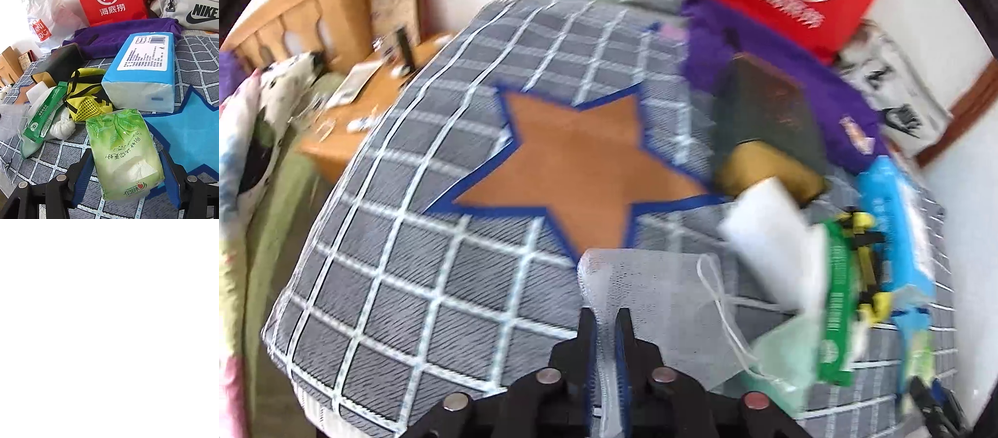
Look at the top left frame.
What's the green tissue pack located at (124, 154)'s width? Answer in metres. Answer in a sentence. The physical width of the green tissue pack located at (124, 154) comes out to 0.050 m.
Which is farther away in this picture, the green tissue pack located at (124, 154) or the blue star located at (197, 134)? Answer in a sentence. Between the green tissue pack located at (124, 154) and the blue star located at (197, 134), the more distant from the lens is the blue star.
